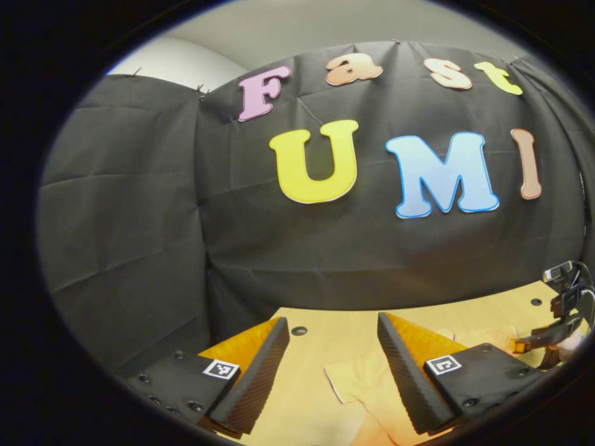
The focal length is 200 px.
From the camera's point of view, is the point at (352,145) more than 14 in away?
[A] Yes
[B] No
A
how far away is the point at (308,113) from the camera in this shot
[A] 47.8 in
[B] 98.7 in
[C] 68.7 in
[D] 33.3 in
D
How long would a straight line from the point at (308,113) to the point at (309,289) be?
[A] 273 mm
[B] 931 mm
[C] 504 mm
B
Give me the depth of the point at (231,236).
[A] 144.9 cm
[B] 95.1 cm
B
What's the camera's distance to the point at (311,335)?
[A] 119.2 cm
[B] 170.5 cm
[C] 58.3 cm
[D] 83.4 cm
C
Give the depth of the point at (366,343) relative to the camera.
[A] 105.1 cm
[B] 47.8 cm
B
